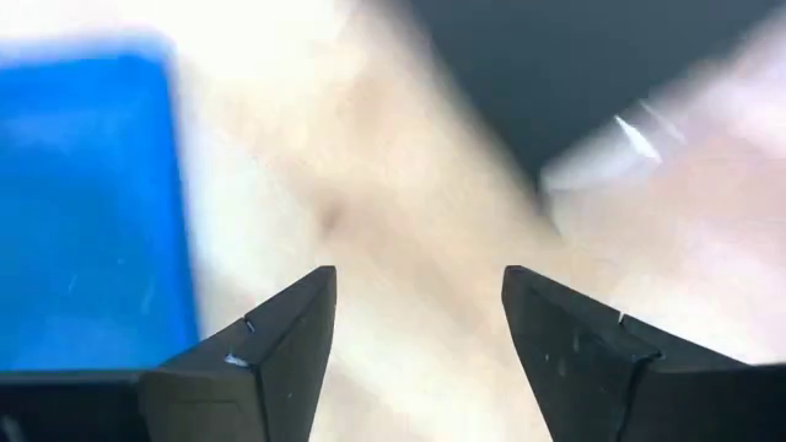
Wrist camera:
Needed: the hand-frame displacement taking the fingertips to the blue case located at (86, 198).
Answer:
It's 5.4 inches left, 0.3 inches up and 2.4 inches forward.
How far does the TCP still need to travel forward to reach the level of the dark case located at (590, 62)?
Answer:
Close to 1.4 inches.
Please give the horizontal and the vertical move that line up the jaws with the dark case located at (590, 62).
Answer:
You'd go 2.0 inches right and 2.3 inches up.
